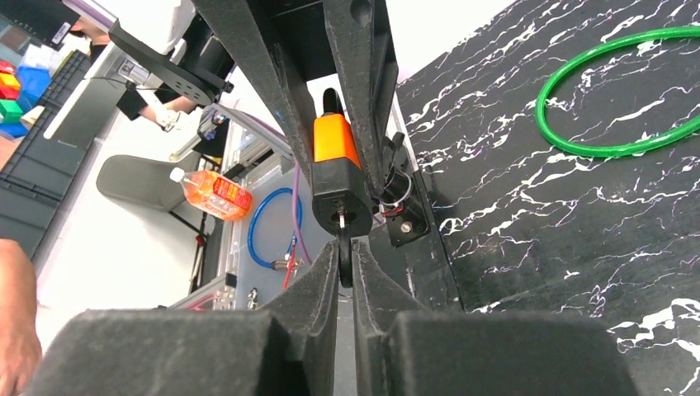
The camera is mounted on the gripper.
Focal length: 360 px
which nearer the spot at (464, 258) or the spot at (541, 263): the spot at (541, 263)
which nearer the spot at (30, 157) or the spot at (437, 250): the spot at (437, 250)
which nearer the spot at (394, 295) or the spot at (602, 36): the spot at (394, 295)
